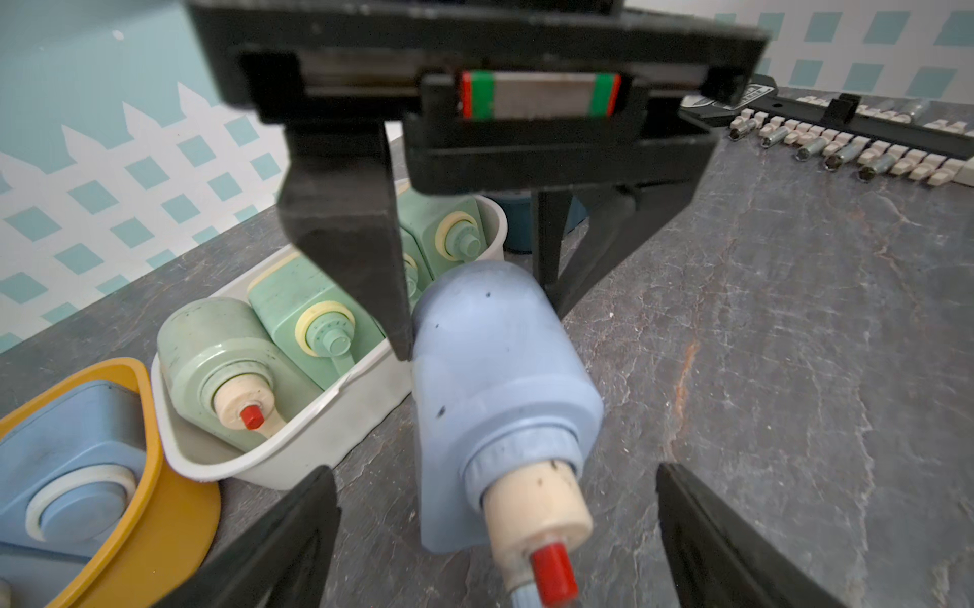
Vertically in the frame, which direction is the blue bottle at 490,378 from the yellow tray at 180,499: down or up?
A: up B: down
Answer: A
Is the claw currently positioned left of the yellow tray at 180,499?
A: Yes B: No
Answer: B
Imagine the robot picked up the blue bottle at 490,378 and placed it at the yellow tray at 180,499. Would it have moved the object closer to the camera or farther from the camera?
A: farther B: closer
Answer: A
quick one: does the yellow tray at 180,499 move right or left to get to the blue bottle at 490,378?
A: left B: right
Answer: B
